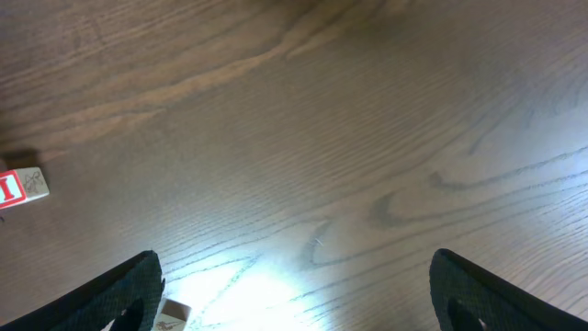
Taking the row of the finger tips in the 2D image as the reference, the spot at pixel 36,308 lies below it.
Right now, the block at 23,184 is 30.3 cm from the gripper tips.
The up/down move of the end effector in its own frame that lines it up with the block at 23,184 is 5.8 cm down.
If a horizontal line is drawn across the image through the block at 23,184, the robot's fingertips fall below it.
